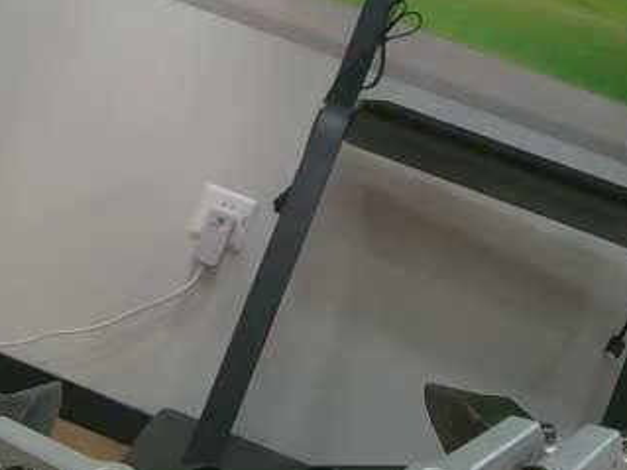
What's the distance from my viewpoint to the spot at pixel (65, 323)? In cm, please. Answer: 119.4
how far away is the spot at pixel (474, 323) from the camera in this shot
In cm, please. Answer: 123.8
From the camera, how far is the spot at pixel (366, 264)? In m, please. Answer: 1.227
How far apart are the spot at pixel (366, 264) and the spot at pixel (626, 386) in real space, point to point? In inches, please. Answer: 15.5
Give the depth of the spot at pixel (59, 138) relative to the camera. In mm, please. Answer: 1191
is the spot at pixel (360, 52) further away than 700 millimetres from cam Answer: yes
